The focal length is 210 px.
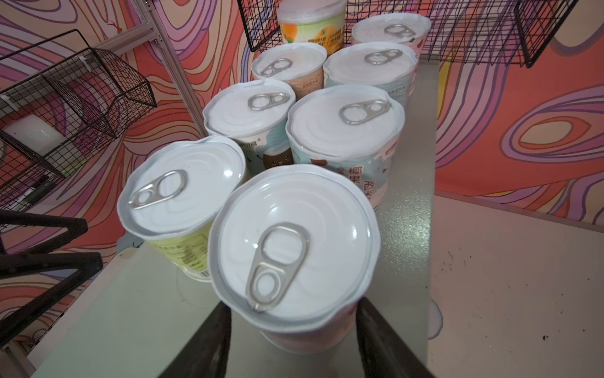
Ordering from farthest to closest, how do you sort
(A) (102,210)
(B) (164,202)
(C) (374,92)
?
(A) (102,210)
(C) (374,92)
(B) (164,202)

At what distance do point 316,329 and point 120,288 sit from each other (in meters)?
0.161

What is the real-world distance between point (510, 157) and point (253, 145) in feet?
1.983

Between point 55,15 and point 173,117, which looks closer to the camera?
point 55,15

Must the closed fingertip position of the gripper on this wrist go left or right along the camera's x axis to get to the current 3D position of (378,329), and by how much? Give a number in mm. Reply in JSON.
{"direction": "right", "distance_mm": 32}

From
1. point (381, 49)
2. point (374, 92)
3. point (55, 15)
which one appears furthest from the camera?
point (55, 15)

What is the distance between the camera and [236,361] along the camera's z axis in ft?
0.391

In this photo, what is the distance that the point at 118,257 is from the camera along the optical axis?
60.1cm

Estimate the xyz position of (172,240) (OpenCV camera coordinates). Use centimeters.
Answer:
(-5.9, 2.5, 10.7)

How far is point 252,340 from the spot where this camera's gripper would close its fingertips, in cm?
4.9

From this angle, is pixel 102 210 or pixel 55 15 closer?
pixel 55 15

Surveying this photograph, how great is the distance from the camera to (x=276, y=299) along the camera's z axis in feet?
0.250

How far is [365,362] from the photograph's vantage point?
3.31 inches

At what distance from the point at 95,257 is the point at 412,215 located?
0.839ft

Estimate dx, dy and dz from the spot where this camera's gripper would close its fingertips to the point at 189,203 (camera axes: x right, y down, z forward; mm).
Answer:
(-54, -43, 23)

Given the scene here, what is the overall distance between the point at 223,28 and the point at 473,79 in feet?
1.906

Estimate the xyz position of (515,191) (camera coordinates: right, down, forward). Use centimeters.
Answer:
(54.5, 0.9, 50.9)

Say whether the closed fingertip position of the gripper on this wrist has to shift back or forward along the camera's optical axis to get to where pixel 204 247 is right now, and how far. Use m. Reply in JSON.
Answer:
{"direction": "forward", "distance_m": 0.029}

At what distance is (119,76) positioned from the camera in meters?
0.547

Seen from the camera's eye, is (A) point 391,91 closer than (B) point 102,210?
Yes

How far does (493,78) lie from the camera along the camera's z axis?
39.4 centimetres

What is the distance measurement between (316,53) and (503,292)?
54.3cm

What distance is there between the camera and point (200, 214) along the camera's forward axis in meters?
0.111

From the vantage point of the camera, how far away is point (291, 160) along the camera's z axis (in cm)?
17.5

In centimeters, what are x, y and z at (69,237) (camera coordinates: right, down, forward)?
(-24.0, 5.0, 23.0)

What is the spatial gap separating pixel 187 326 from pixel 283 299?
96 millimetres

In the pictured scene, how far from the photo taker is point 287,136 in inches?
6.26
